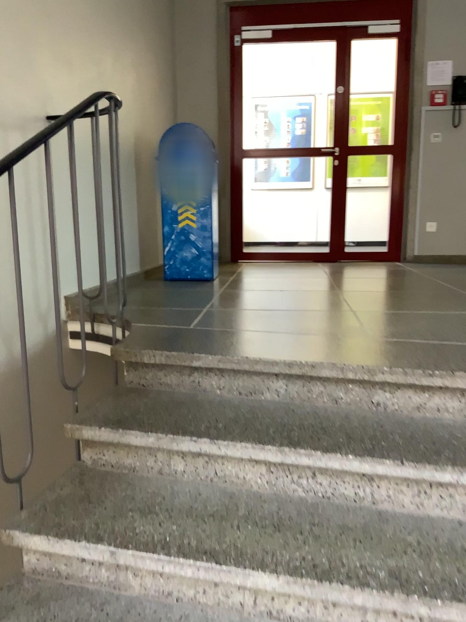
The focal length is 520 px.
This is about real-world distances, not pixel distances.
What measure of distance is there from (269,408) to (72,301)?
1.42 metres

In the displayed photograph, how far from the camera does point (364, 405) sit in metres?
1.65

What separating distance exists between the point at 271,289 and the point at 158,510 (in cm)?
189

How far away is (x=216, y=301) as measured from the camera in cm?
279

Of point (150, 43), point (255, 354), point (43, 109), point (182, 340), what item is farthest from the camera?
point (150, 43)

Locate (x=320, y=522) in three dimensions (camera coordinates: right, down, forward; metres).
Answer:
(0.23, 0.57, 1.36)

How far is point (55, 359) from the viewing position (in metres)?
2.12

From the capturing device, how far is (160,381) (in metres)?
1.89

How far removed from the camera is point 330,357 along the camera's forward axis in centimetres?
175

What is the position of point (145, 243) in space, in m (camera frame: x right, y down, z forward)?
(-0.63, -0.44, 3.77)

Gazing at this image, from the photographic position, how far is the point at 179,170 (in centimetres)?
362

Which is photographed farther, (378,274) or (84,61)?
(378,274)

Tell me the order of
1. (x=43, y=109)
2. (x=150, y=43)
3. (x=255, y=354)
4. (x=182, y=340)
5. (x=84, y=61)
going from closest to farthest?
(x=255, y=354), (x=182, y=340), (x=43, y=109), (x=84, y=61), (x=150, y=43)

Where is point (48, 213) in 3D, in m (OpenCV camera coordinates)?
(-0.54, -0.27, 1.53)

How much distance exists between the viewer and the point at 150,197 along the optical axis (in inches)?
149

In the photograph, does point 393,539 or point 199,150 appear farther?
point 199,150

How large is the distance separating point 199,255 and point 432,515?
2603mm

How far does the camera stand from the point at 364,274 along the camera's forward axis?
3.74 m

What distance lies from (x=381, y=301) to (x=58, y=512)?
1870 millimetres

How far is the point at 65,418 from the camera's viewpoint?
98.2 inches

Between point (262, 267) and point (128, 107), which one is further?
point (262, 267)

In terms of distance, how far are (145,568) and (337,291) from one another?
2.04 metres

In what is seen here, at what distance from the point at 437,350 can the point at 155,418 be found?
0.99m
